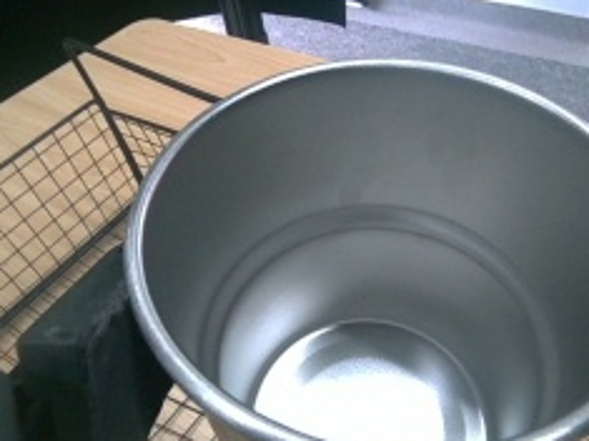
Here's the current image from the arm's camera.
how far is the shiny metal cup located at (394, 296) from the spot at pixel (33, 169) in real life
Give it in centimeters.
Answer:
It's about 38.0 centimeters.
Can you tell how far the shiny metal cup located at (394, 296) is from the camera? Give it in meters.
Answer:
It's about 0.129 meters away.
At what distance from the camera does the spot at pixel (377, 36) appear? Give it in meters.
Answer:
About 1.862 meters from the camera.
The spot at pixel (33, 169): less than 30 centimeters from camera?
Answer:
Nope
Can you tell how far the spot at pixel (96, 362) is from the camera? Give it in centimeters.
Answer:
Somewhere near 6.6 centimeters.
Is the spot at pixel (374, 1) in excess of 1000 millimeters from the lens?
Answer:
Yep
